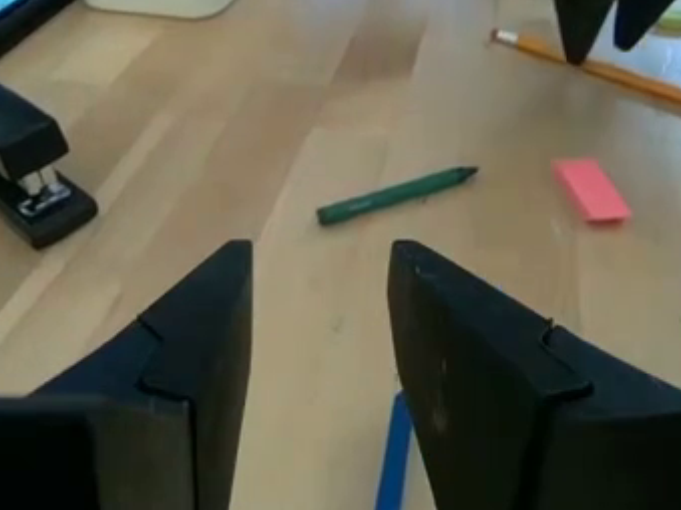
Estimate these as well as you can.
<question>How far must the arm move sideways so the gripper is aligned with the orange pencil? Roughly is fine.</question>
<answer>It comes to 8 inches to the right.</answer>
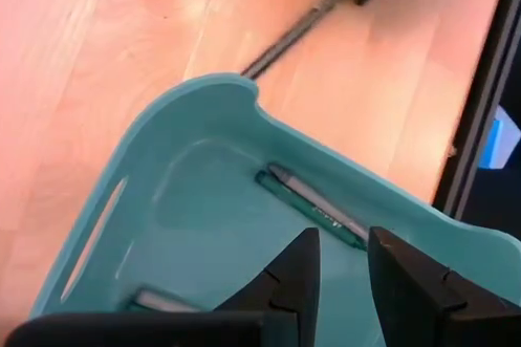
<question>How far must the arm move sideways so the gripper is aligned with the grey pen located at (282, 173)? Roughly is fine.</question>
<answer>It comes to 1 inch to the left.</answer>
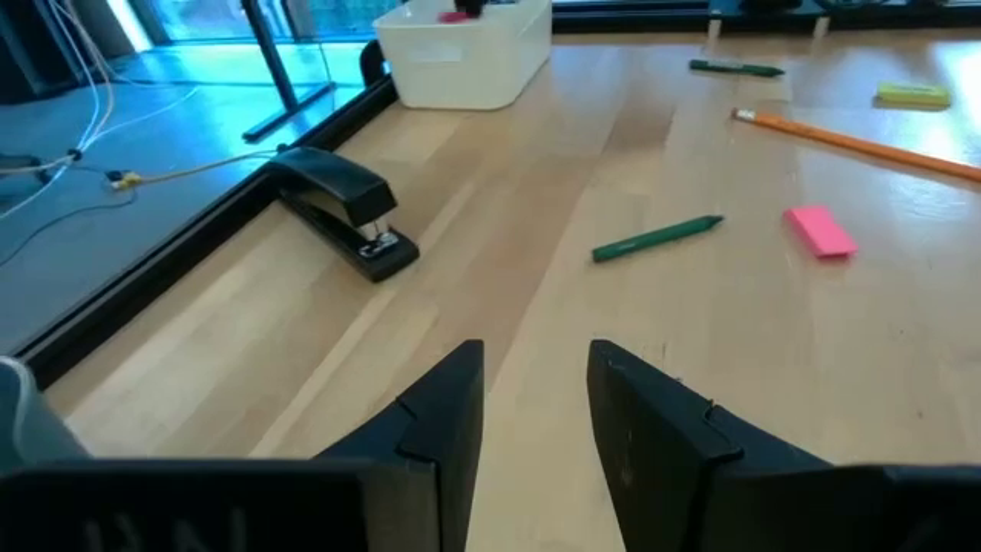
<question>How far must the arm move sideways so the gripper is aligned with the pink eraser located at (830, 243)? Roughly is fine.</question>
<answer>It comes to 7 inches to the right.</answer>
